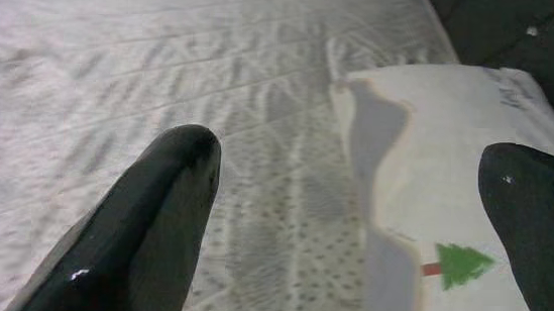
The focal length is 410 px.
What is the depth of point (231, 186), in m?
0.524
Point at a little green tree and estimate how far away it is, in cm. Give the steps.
Location: (461, 264)
Endpoints: (445, 290), (468, 248)
Size in the image = √((468 - 445)² + (290 - 248)²) = 48 px
Real size ≈ 4.2 cm
Distance from the camera = focal length × real size / size in the image = 410 × 4.2 / 48 = 35.9 cm
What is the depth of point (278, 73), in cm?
74.6
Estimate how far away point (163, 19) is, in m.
0.792
